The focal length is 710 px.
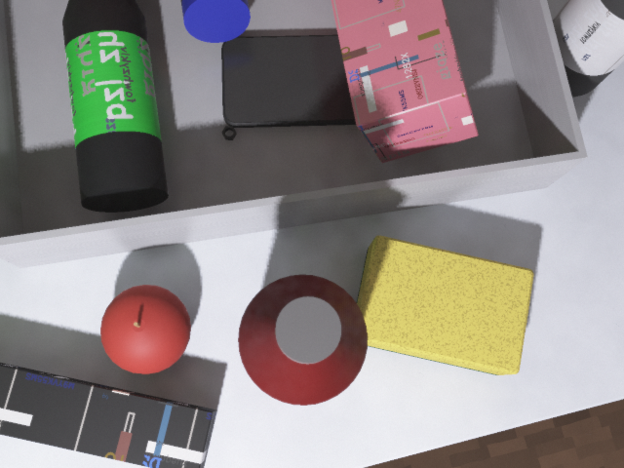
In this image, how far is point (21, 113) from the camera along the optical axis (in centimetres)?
54.2

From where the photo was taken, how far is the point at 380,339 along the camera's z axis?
0.482 metres

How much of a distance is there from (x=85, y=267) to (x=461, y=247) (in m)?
0.281

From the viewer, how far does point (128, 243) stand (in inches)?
19.66

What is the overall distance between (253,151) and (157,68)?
10.1 cm

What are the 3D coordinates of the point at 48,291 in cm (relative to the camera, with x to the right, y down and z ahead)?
(-19.2, 4.2, 51.7)

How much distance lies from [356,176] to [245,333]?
207 mm

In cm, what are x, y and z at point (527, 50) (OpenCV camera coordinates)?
(16.2, -13.8, 53.6)

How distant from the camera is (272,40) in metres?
0.556

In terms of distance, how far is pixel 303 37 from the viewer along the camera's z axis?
558 mm

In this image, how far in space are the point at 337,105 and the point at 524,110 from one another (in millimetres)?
147

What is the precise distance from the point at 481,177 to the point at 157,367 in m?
0.252

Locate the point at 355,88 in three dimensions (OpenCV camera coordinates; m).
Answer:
(0.028, -0.095, 0.463)

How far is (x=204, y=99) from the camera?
1.810ft

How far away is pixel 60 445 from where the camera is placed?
458 millimetres

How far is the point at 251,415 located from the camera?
50.6 centimetres

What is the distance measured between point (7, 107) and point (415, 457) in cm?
82.0

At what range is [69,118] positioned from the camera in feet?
1.780
